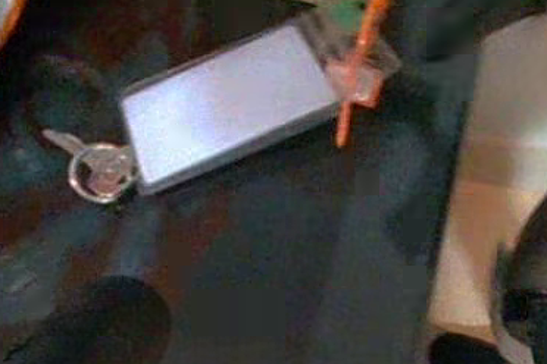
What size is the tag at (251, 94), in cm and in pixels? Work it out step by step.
Actual size ≈ 8.5 cm
Endpoints: (130, 144), (322, 66)
Apparent size = √((322 - 130)² + (144 - 66)²) = 207 px
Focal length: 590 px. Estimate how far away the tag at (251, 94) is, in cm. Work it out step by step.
Distance = focal length · actual size / apparent size = 590 · 8.5 / 207 = 24.2 cm
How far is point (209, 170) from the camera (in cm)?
23.7
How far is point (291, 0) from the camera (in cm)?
26.1
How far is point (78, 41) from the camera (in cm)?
26.9
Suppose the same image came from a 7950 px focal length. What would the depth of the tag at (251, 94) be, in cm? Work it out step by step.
Distance = focal length · actual size / apparent size = 7950 · 8.5 / 207 = 326.4 cm
